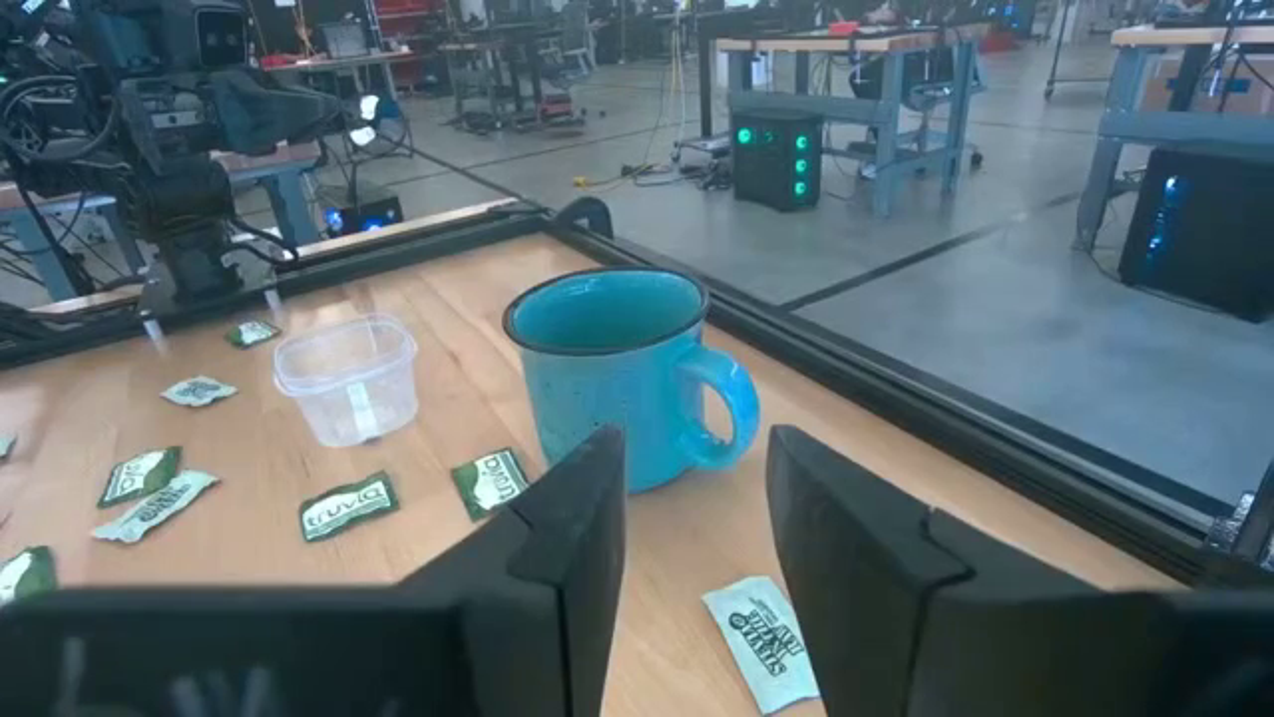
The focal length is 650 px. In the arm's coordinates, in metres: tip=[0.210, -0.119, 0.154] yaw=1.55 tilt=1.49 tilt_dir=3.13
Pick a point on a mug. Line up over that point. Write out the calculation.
Mug: at (604, 325)
Going straight down, the gripper lands: below the image
Error right in the image: about -0.039 m
Error up in the image: about 0.281 m
Image right, in the arm's axes = (cos(yaw), sin(yaw)) = (cos(1.55), sin(1.55)) = (0.021, 1.000)
Image up, in the arm's axes = (-sin(yaw), cos(yaw)) = (-1.000, 0.021)
Move = error right * image right + error up * image up = -0.039 * (0.021, 1.000) + 0.281 * (-1.000, 0.021) = (-0.282, -0.033) m
New position = tip + move = (0.210, -0.119) + (-0.282, -0.033) = (-0.072, -0.152) m
Length of the move = sqrt((-0.282)^2 + (-0.033)^2) = 0.284 m
Lined up before the move (within 0.02 m)? 0.284 >= 0.02, so no
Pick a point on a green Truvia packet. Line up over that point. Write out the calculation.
Green Truvia packet: at (488, 478)
Going straight down, the gripper lands: below the image
Error right in the image: about -0.112 m
Error up in the image: about 0.220 m
Image right, in the arm's axes = (cos(yaw), sin(yaw)) = (cos(1.55), sin(1.55)) = (0.021, 1.000)
Image up, in the arm's axes = (-sin(yaw), cos(yaw)) = (-1.000, 0.021)
Move = error right * image right + error up * image up = -0.112 * (0.021, 1.000) + 0.220 * (-1.000, 0.021) = (-0.222, -0.107) m
New position = tip + move = (0.210, -0.119) + (-0.222, -0.107) = (-0.012, -0.226) m
Length of the move = sqrt((-0.222)^2 + (-0.107)^2) = 0.246 m
Lined up before the move (within 0.02 m)? 0.246 >= 0.02, so no
